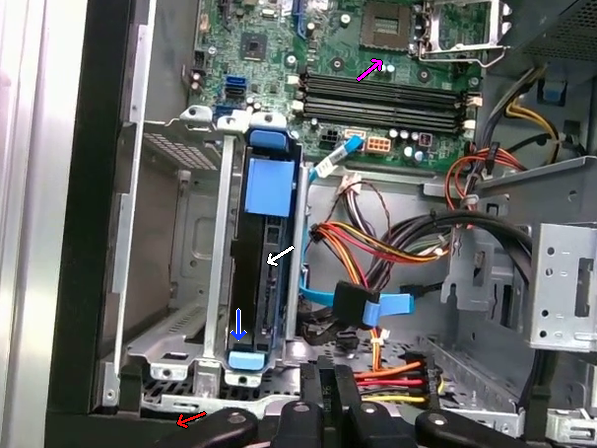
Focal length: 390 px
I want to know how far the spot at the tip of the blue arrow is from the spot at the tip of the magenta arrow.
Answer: 26.7 cm
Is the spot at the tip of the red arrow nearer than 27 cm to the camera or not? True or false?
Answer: true
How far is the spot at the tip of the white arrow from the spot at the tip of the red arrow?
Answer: 8.2 cm
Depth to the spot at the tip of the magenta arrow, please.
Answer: 33.9 cm
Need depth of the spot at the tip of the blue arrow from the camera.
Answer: 19.0 cm
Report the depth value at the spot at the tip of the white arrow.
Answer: 19.2 cm
